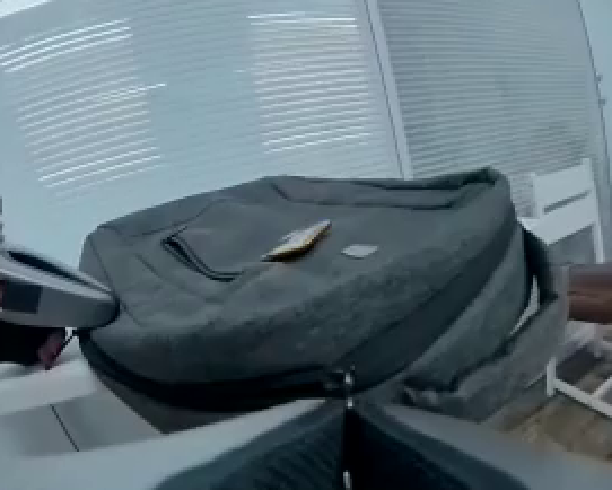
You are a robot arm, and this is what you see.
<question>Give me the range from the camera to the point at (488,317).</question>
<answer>13.9 cm</answer>
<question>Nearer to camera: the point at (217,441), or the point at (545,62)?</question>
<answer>the point at (217,441)</answer>
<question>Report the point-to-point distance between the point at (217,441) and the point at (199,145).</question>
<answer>79.1 cm</answer>
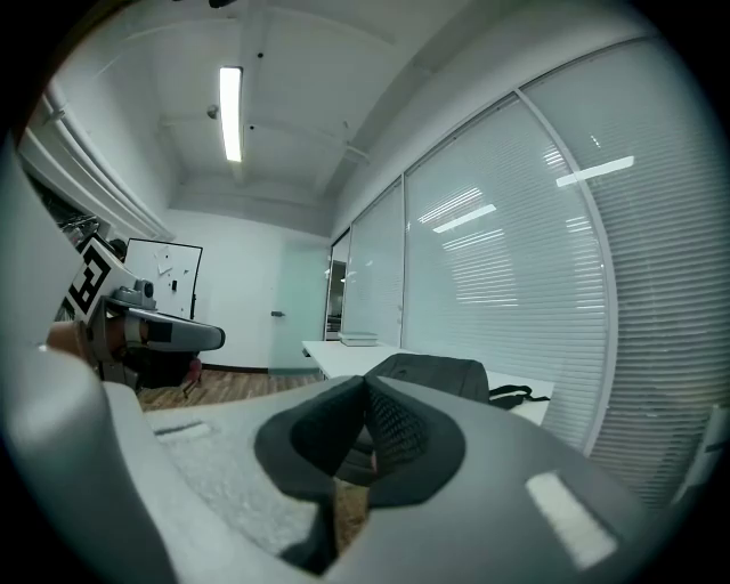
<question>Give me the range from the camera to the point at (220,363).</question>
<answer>208.5 cm</answer>
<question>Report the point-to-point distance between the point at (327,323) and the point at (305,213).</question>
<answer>206.1 cm</answer>
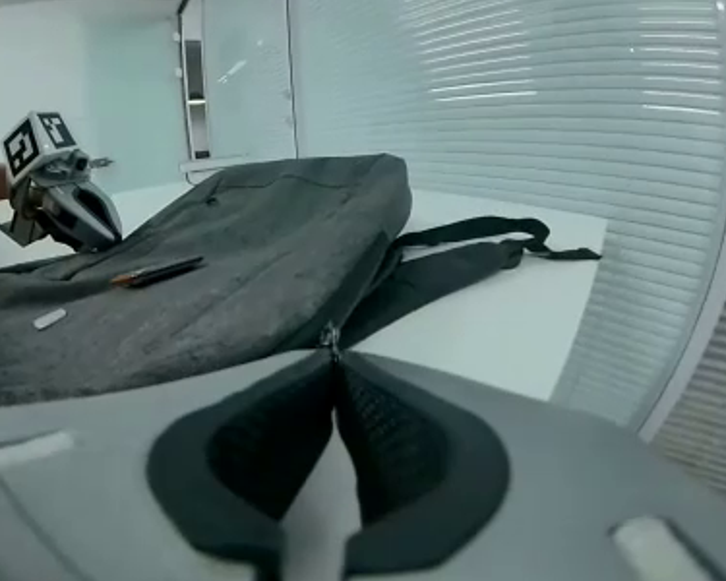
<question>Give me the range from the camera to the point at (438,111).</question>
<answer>51.1 cm</answer>
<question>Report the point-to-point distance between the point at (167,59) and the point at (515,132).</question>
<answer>288.9 cm</answer>
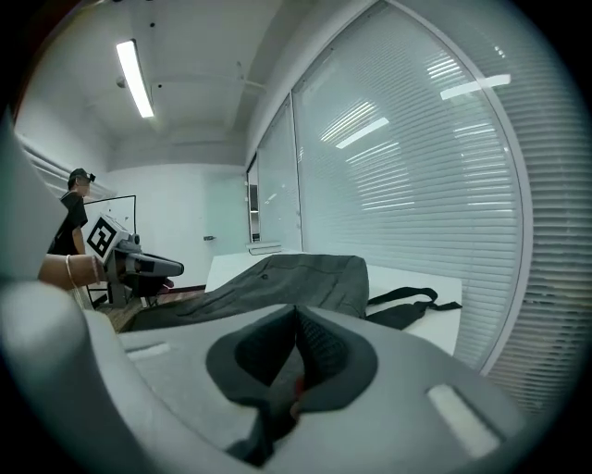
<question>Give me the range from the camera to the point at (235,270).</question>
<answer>57.0 cm</answer>
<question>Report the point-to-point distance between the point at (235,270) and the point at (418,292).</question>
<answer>62.9 cm</answer>
